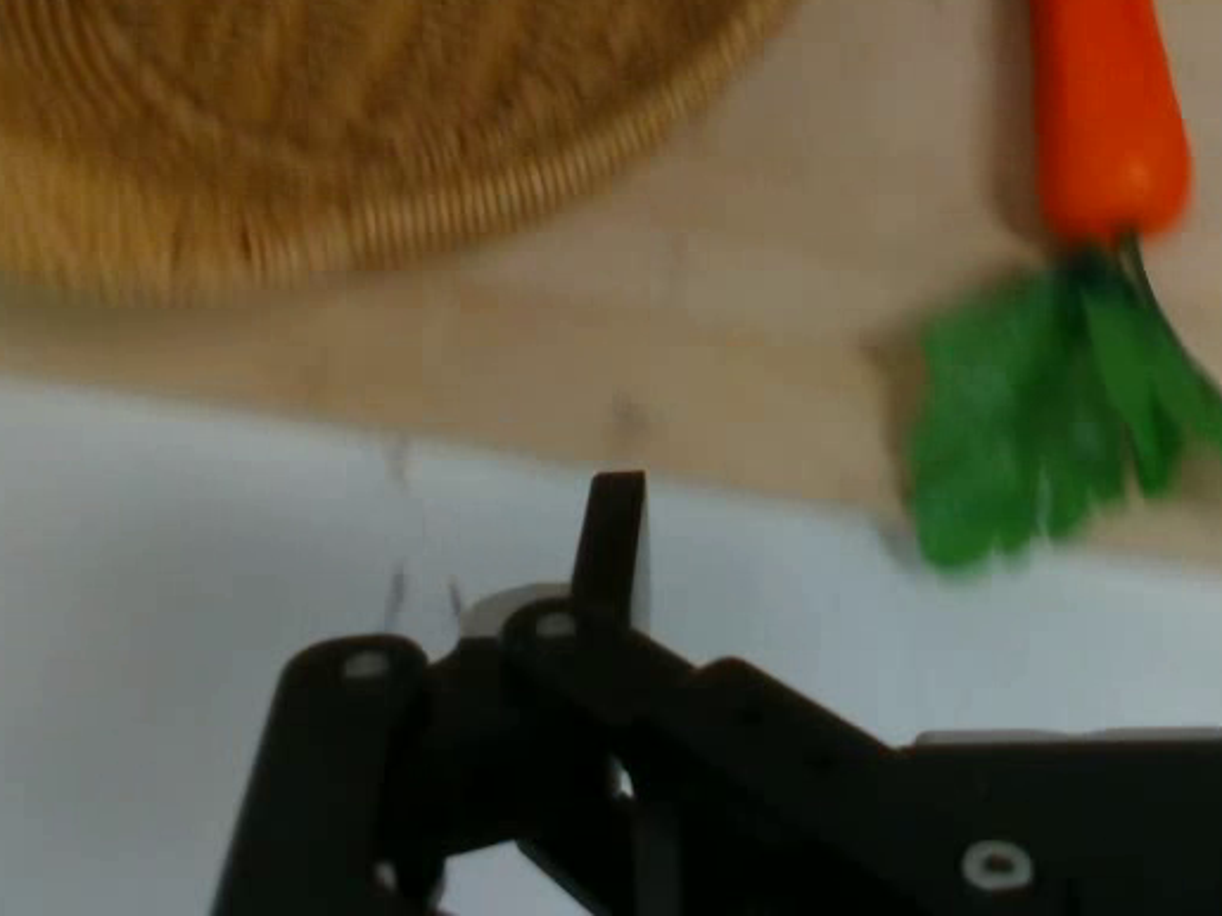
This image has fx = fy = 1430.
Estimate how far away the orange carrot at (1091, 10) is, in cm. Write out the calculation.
True span ≈ 3.3 cm
Endpoints: (1031, 13), (1154, 7)
Span in the image = √((1154 − 1031)² + (13 − 7)²) = 123 px
Depth = focal length × true span / span in the image = 1430 × 3.3 / 123 = 38.4 cm
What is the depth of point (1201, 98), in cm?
42.0
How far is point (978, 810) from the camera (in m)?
0.10
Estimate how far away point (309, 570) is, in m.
0.37
